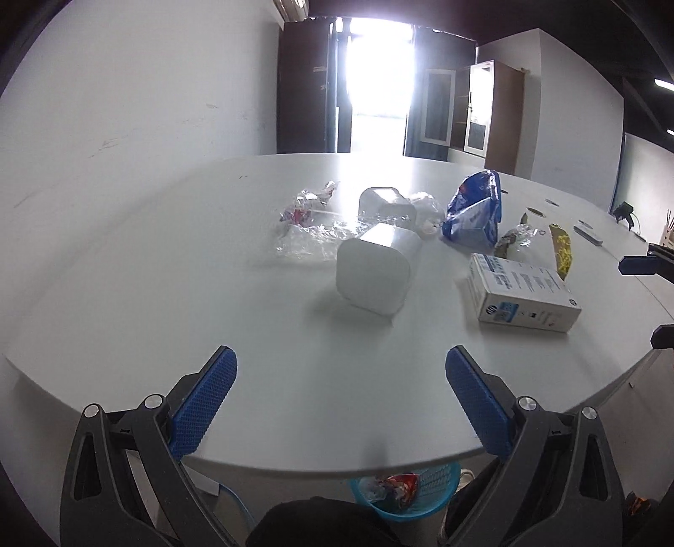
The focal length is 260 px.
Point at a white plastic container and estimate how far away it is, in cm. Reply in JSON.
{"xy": [378, 263], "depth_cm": 19.4}
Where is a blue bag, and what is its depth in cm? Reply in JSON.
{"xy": [474, 209], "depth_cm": 30.8}
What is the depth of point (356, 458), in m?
0.12
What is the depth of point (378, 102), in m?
2.87
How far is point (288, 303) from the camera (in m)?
0.22
